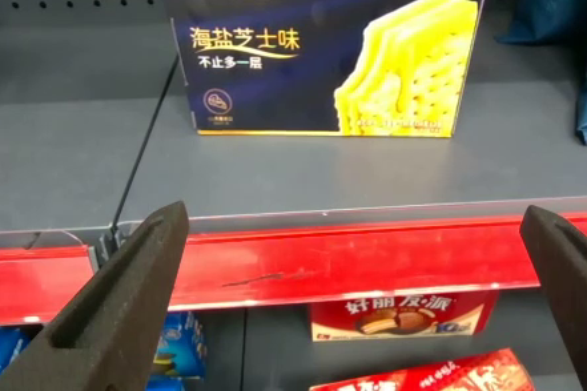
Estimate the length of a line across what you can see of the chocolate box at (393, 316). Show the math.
Real size ≈ 26.1 cm
Edge pixels: (312, 321), (490, 312)
Size in pixels = √((490 − 312)² + (321 − 312)²) = 178 px
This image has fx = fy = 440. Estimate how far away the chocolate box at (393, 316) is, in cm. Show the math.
Depth = focal length × real size ÷ size in pixels = 440 × 26.1 ÷ 178 = 64.5 cm
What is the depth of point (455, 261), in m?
0.25
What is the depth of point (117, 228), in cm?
22.8
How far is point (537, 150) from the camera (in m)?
0.28
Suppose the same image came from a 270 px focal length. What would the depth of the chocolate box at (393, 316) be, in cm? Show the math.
Depth = focal length × real size ÷ size in pixels = 270 × 26.1 ÷ 178 = 39.6 cm
